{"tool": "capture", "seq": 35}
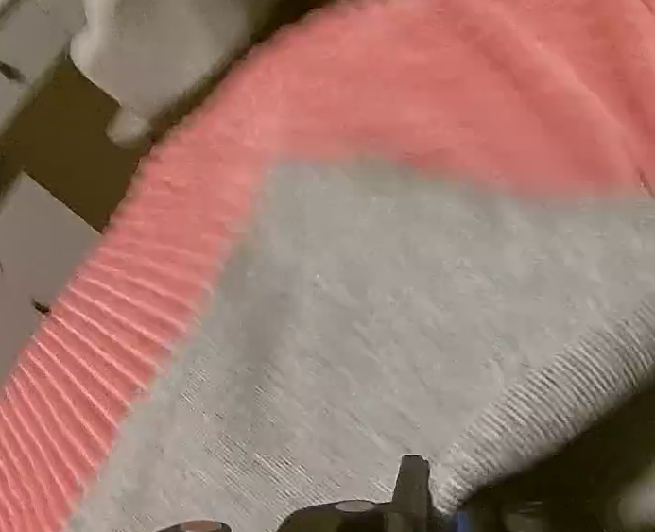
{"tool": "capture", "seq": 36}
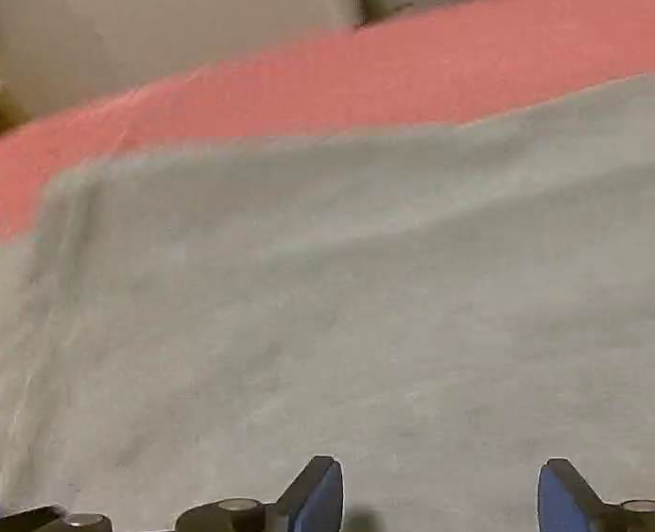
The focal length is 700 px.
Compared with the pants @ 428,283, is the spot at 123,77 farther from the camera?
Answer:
yes
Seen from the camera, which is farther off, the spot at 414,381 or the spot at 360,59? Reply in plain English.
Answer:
The spot at 360,59 sits farther back.
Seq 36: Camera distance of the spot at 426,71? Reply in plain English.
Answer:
Its depth is about 45 centimetres.
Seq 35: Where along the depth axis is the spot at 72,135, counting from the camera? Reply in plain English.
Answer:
Close to 143 centimetres.
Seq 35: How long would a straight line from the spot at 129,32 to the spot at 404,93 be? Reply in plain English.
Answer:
Just about 102 centimetres.
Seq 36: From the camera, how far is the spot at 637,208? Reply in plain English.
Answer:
It's about 23 centimetres away.
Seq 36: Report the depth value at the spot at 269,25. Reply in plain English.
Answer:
About 194 centimetres.
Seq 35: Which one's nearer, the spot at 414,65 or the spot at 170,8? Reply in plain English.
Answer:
It looks like the spot at 414,65 is nearer.
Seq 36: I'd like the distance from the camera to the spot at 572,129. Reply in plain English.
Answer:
27 centimetres or so.
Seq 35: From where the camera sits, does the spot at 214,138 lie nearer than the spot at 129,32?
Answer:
yes
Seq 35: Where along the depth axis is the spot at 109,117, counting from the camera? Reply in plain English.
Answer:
146 centimetres from the camera.
